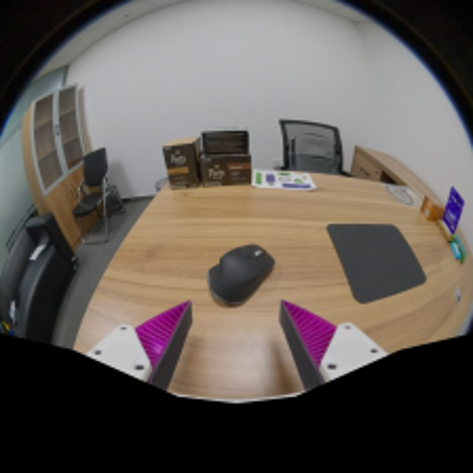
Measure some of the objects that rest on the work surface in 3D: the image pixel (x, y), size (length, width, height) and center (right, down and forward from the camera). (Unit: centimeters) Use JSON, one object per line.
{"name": "black computer mouse", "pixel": [239, 271], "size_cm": [10.9, 6.6, 5.0], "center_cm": [1.1, 5.6, 27.5]}

